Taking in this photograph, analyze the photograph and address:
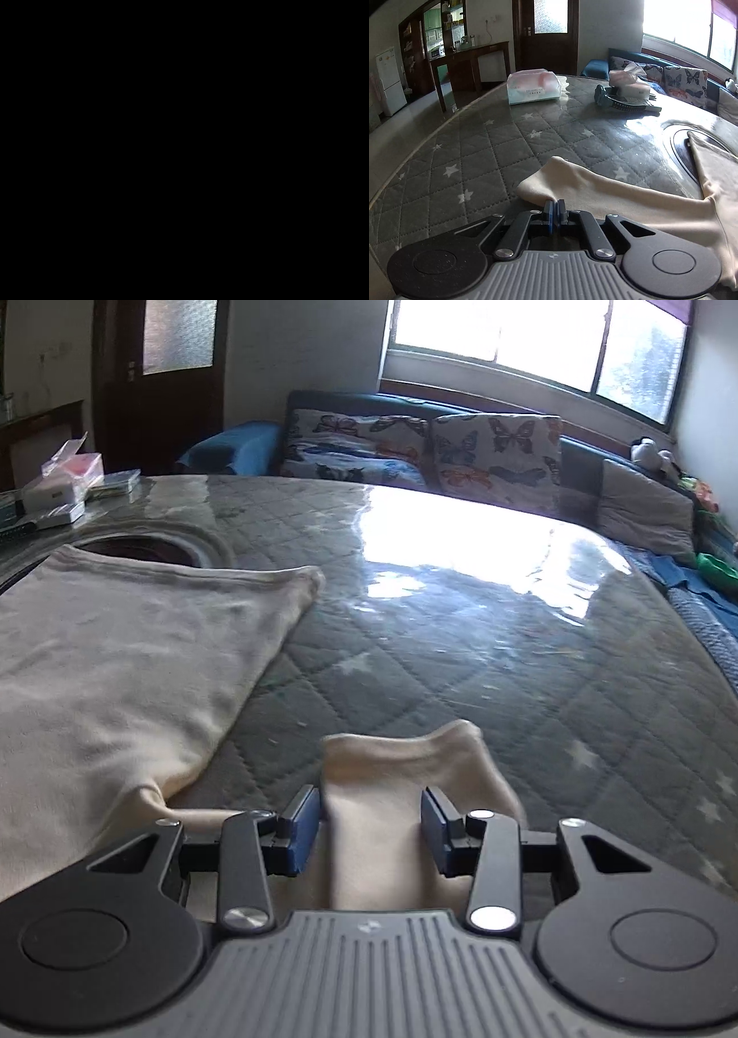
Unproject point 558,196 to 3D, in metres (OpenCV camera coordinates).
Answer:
(0.005, 0.037, 0.184)

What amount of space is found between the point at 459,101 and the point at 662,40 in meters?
3.37

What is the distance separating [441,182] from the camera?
8.21 inches

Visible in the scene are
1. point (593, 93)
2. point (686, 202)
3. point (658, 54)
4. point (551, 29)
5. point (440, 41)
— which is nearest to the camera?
point (686, 202)

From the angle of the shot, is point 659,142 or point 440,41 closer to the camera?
point 659,142

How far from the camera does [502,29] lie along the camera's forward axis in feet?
5.84

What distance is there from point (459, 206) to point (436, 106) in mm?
2971

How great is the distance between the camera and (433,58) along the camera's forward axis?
2.84 metres

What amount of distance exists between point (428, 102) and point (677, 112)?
3.64 meters

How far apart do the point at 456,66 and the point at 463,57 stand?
108.1cm

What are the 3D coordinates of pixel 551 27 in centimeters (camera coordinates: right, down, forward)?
(-3.6, -193.9, 190.7)

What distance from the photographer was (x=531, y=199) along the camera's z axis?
0.18 meters

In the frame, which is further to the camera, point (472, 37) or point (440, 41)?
point (440, 41)

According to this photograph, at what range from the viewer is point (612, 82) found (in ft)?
1.45

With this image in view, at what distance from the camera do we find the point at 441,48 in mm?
2827

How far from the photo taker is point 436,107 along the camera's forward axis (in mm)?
2248

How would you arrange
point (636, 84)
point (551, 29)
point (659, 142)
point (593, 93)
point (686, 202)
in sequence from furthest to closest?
point (551, 29) → point (593, 93) → point (636, 84) → point (659, 142) → point (686, 202)

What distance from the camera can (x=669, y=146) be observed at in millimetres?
274

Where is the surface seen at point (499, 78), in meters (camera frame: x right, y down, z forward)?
(-0.830, -1.267, 2.270)

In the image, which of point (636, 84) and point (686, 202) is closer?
point (686, 202)

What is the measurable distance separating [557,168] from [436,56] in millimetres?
4733

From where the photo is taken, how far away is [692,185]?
0.661ft

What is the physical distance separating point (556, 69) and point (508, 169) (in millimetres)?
2334
